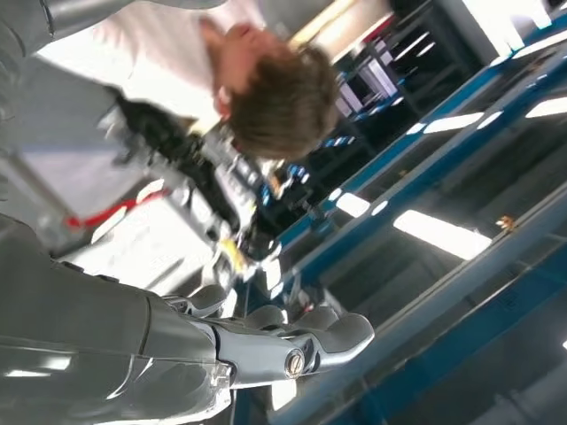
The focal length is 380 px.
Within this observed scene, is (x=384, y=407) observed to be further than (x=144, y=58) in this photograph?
Yes

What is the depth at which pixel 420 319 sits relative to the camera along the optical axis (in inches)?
90.94

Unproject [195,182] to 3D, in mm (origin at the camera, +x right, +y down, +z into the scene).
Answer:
(-463, -155, 1989)

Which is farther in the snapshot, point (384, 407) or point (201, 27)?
point (384, 407)

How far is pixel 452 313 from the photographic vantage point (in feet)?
7.534

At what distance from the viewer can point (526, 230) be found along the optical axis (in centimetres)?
223.1

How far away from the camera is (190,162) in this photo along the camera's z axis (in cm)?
205.8

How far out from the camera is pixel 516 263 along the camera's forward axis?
2260 mm

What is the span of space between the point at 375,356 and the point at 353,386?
236mm

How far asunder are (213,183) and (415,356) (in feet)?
5.081

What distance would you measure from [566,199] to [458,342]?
1012 mm

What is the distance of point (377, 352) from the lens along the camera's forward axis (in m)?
2.330

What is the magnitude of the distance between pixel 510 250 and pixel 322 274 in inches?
83.29

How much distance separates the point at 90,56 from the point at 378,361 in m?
2.297

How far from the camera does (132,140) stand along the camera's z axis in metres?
1.920

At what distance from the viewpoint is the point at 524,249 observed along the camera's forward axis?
225.9 cm

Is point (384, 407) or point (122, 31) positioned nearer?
point (122, 31)

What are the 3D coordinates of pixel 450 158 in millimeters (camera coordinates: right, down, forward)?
(1632, -532, 3797)

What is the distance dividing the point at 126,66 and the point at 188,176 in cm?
135.1

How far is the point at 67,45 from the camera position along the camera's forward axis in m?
0.563

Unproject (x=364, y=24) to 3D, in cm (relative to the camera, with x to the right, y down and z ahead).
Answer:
(56.8, -132.5, 271.1)
